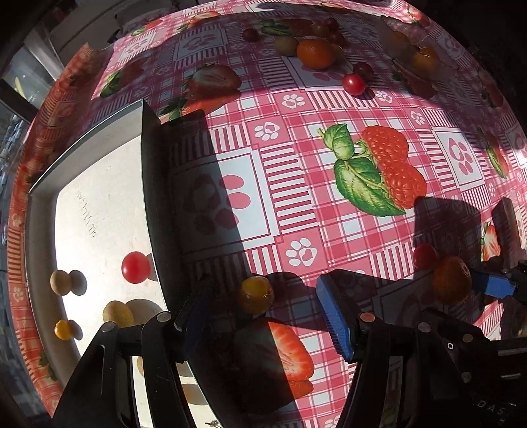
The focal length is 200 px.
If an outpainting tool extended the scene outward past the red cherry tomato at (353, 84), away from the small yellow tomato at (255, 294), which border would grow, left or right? right
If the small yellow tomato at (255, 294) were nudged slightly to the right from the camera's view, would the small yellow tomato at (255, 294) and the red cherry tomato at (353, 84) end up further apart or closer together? closer together
